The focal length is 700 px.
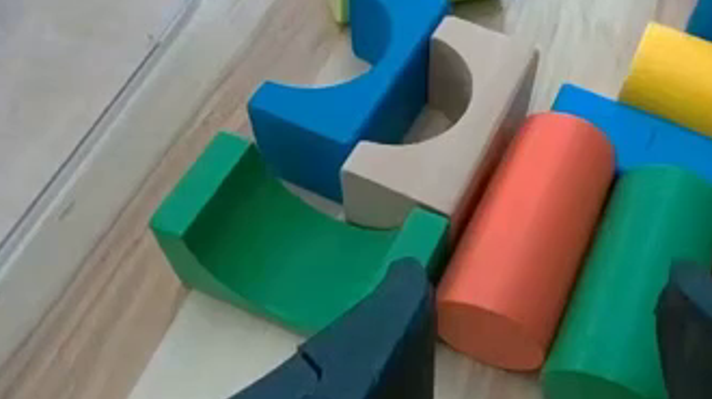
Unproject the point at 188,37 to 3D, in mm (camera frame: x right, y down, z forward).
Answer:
(-49, -49, 222)

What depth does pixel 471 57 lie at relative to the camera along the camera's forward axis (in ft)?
0.59

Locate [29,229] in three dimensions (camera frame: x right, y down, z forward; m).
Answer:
(-0.080, 0.007, 0.190)

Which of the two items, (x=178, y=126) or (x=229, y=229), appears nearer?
(x=229, y=229)

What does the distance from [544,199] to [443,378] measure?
4.9 centimetres

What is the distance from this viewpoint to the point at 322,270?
172mm

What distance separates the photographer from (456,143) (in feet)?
0.55

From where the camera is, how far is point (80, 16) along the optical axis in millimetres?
225

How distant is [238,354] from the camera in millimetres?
171

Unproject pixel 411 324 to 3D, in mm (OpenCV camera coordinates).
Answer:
(7, 15, 83)

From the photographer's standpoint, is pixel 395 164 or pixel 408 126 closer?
pixel 395 164

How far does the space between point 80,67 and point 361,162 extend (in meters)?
0.10

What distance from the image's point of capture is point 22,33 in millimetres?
222

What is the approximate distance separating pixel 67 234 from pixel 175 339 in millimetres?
41

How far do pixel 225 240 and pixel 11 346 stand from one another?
0.175 ft

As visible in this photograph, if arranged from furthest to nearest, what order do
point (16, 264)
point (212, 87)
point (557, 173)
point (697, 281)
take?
point (212, 87)
point (16, 264)
point (557, 173)
point (697, 281)

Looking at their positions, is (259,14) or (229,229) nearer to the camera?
(229,229)

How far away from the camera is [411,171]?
6.50 inches

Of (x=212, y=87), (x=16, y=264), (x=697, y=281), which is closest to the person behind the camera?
(x=697, y=281)

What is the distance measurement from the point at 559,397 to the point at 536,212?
1.67 inches

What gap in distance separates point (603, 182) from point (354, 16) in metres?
0.09

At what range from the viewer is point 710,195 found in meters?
0.16

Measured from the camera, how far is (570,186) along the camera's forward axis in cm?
16.0
